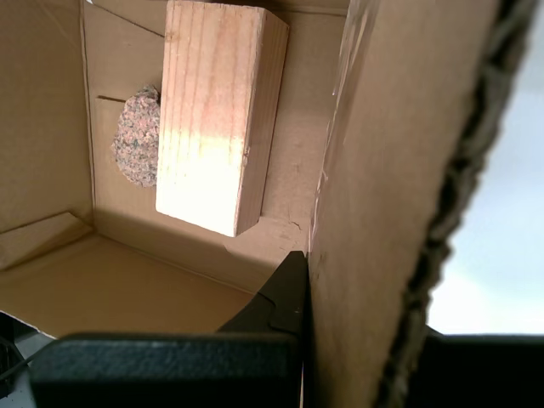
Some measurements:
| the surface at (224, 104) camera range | 18.0 cm |
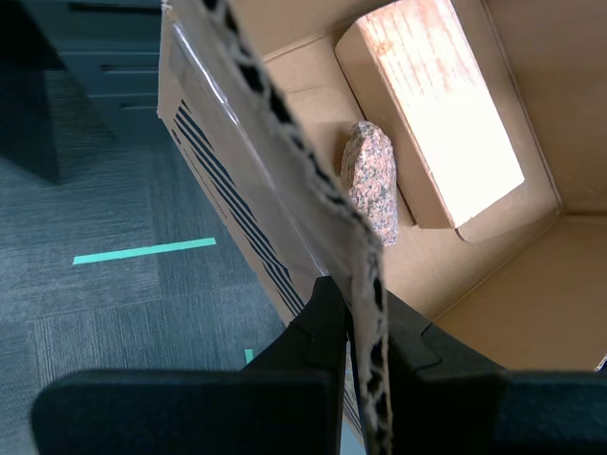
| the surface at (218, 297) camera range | 91.3 cm |
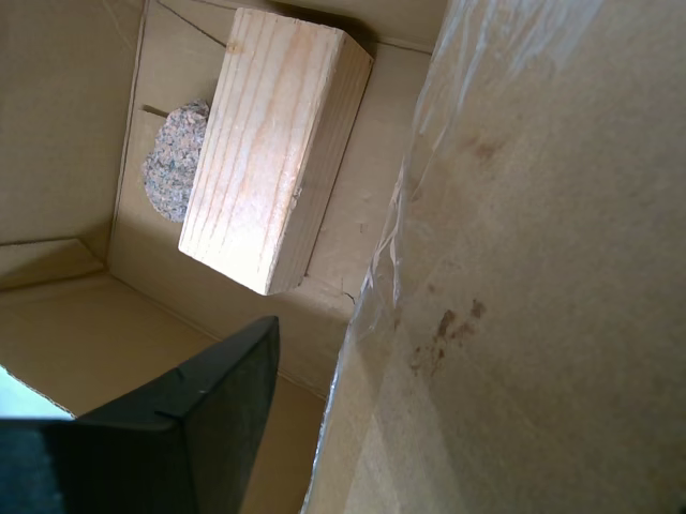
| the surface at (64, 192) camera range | 26.1 cm |
